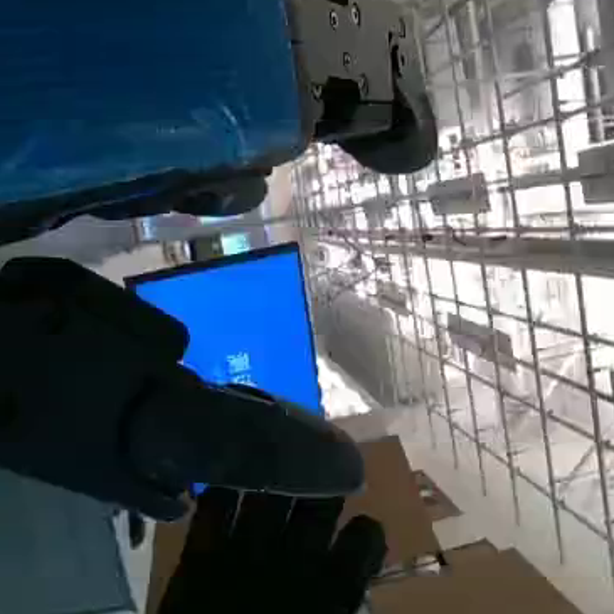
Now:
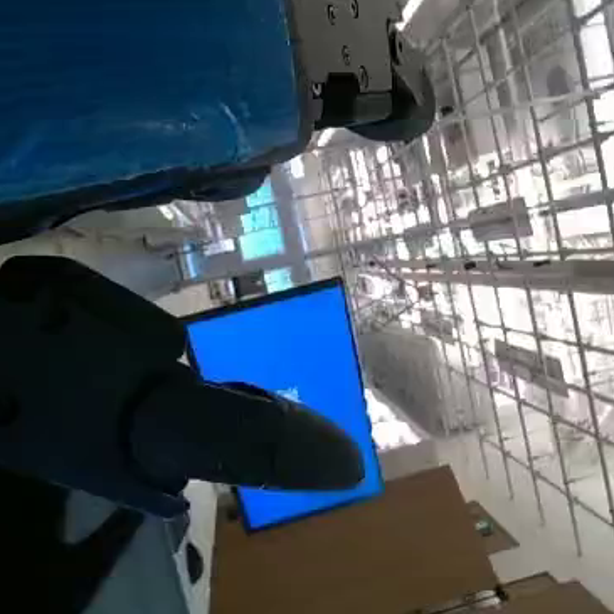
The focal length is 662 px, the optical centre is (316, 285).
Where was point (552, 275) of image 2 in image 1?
[507, 251]
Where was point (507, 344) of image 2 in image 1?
[459, 317]
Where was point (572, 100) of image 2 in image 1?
[537, 77]
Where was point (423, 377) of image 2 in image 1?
[375, 347]
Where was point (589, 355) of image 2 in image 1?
[538, 332]
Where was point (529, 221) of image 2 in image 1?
[487, 196]
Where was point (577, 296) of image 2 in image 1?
[530, 274]
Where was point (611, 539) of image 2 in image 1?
[549, 509]
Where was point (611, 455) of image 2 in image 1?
[553, 429]
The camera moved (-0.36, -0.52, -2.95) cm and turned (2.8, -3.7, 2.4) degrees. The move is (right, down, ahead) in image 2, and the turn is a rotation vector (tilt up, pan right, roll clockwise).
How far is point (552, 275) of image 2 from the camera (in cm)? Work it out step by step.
Same point in image 1: (507, 251)
Lens distortion: small
Corrected for the turn = (507, 251) rotated by (-2.8, 3.7, -2.4) degrees = (553, 274)
Parallax in x = 553 - 552 = 1 px, too small to triangulate
Depth ≈ 416.1 cm
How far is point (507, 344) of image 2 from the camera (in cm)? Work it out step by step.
Same point in image 1: (459, 317)
Lens distortion: small
Corrected for the turn = (459, 317) rotated by (-2.8, 3.7, -2.4) degrees = (507, 343)
Parallax in y = 343 - 344 = -1 px, too small to triangulate
Depth ≈ 490.8 cm
